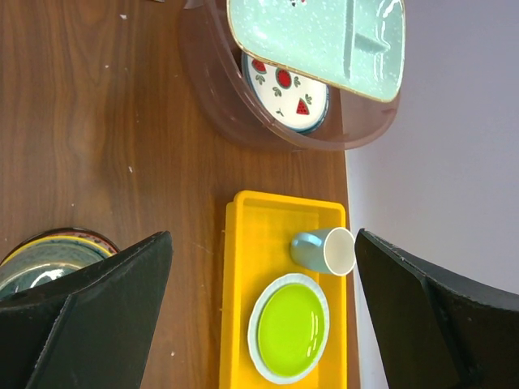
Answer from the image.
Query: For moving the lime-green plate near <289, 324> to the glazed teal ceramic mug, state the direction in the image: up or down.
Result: up
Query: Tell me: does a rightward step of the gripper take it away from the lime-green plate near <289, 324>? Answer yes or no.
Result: No.
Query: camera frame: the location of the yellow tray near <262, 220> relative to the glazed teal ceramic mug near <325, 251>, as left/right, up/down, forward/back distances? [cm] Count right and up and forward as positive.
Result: (-10.7, +4.9, +4.4)
